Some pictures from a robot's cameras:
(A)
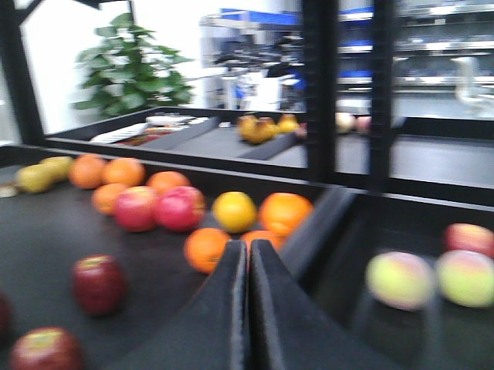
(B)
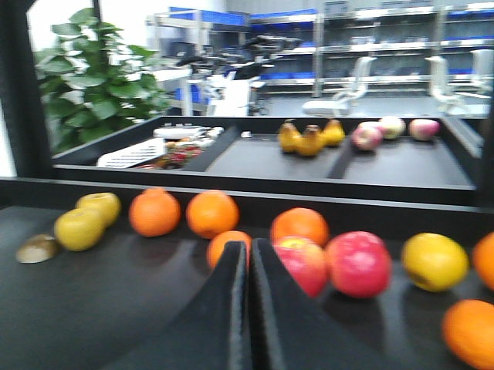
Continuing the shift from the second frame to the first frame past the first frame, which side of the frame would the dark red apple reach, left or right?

left

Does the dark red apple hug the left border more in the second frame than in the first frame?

no

